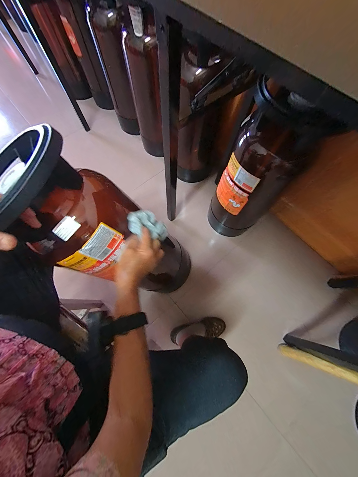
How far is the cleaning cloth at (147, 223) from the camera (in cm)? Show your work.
Opposite edges: (127, 220), (166, 228)
Physical size ≈ 9.2 cm
Size in the image = √((166 - 127)² + (228 - 220)²) = 40 px
Focal length ≈ 170 px
Depth = focal length · physical size / size in the image = 170 · 9.2 / 40 = 39.1 cm
